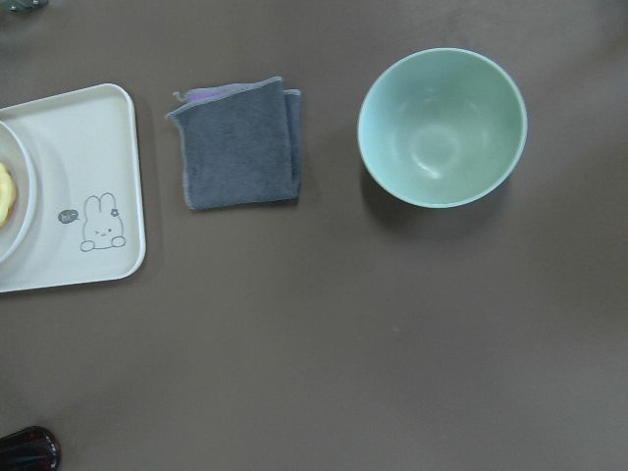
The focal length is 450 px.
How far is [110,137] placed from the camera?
520 millimetres

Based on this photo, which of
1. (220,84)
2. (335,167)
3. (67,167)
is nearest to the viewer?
(335,167)

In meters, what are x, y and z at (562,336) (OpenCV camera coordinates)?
(0.217, 0.089, 0.397)

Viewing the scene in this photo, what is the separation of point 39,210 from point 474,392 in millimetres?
517

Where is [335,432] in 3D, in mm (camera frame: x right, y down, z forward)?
(19, 192, 440)

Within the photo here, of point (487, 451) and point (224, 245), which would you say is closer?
point (487, 451)

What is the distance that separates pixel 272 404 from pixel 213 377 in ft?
0.227

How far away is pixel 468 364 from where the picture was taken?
41.4 cm

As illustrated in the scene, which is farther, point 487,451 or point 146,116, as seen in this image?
point 146,116

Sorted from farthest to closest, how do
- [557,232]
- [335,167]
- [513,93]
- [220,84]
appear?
[220,84]
[335,167]
[557,232]
[513,93]

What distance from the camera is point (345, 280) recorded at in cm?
44.6

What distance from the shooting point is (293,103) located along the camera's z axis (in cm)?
46.4

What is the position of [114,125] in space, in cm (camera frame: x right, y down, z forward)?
(-23.0, -12.5, 52.0)

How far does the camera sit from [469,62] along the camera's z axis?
0.385m

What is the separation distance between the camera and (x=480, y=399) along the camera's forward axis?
410 millimetres

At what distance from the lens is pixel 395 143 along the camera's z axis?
1.421 feet

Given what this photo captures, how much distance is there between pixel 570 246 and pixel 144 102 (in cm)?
46.2

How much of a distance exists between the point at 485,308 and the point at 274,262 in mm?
207

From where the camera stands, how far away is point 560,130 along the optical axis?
407 millimetres

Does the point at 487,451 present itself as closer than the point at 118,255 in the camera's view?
Yes

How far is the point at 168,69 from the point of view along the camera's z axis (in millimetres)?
509

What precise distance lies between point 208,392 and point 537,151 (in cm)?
39.9

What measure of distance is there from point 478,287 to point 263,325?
21.3cm
